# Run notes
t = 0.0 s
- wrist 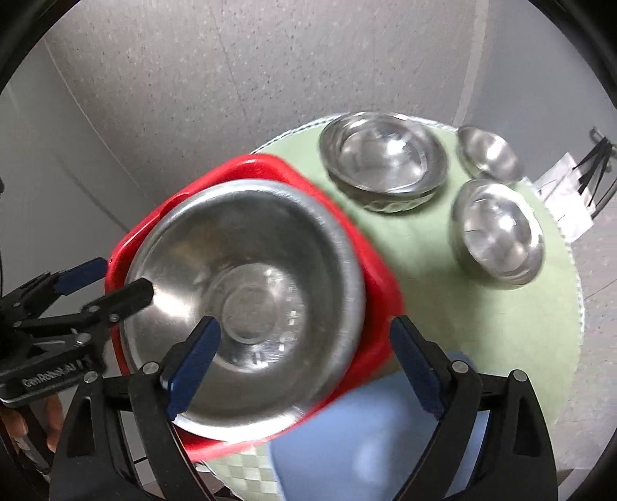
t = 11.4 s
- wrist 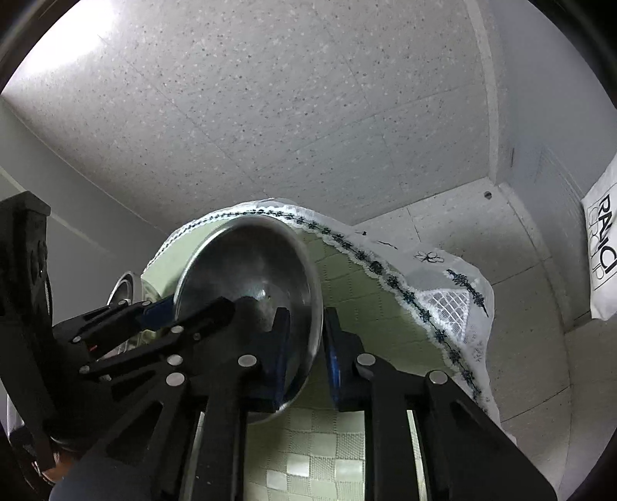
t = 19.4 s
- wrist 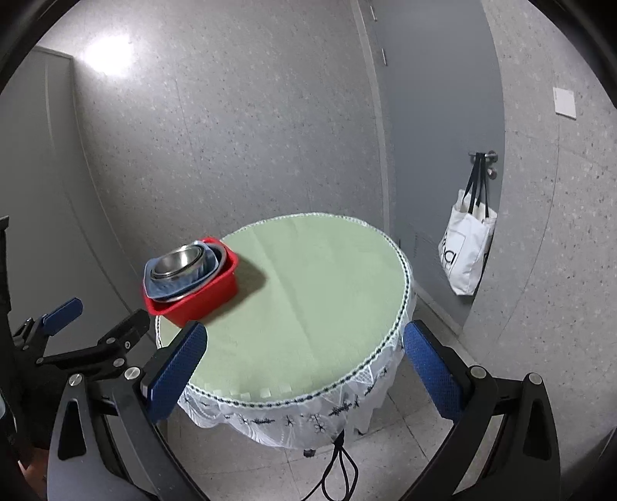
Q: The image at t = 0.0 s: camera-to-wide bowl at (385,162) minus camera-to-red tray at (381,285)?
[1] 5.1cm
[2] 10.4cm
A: [2]
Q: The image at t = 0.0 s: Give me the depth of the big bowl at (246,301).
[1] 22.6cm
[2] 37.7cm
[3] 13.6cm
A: [1]
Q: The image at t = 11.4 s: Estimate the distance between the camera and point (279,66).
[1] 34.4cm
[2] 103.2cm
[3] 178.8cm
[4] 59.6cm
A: [4]
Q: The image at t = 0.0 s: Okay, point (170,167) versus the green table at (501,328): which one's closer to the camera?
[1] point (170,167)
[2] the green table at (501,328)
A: [2]
